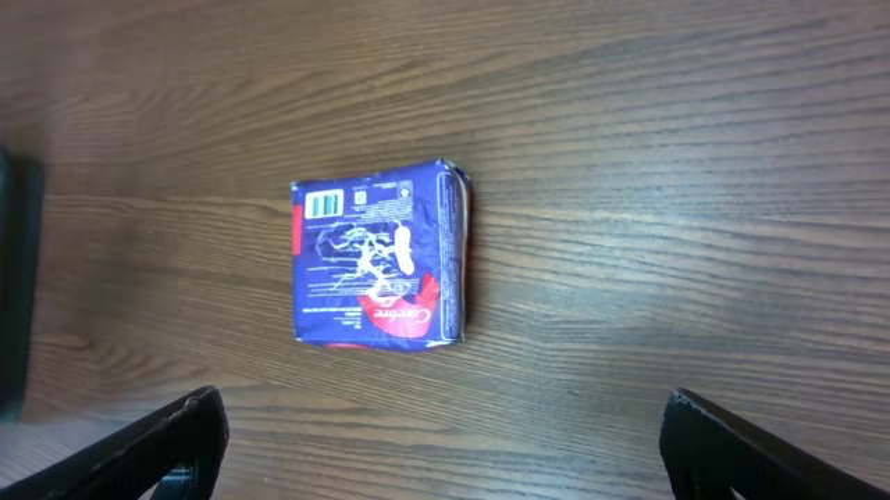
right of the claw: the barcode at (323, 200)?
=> No
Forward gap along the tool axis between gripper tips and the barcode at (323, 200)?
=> 9.3 inches.
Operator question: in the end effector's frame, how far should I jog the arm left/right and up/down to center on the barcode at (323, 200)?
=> Left: 3.4 inches; down: 1.3 inches.
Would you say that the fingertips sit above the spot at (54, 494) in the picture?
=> Yes.
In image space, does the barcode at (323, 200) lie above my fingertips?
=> Yes.
